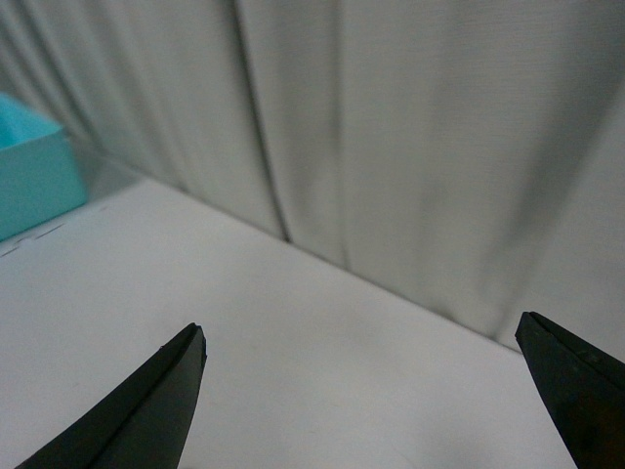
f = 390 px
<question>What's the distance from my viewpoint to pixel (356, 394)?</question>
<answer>27.8 cm</answer>
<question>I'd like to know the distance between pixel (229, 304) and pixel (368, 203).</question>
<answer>16.0 cm</answer>
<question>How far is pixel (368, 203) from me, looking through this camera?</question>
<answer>28.7 cm</answer>
